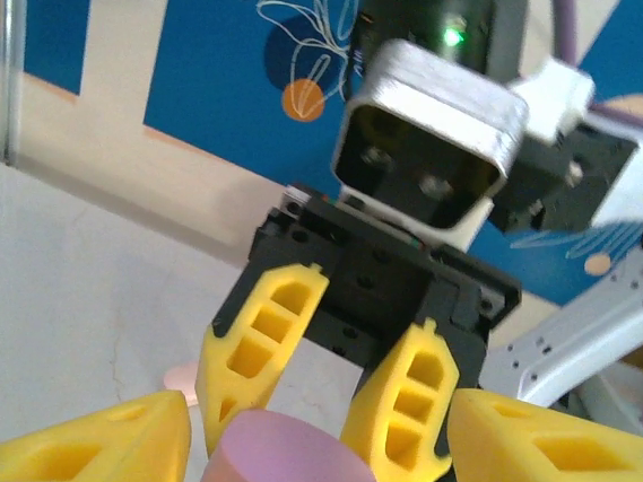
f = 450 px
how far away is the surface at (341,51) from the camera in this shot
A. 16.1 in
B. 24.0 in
B.
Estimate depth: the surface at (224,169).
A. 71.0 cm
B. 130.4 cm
A.
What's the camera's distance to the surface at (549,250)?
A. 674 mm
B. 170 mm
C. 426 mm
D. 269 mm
A.
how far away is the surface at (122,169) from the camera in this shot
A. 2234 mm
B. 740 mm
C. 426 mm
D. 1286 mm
B.
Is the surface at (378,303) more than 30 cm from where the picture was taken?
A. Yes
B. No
B.
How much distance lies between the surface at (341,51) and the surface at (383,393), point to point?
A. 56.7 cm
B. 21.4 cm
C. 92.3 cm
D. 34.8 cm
A.
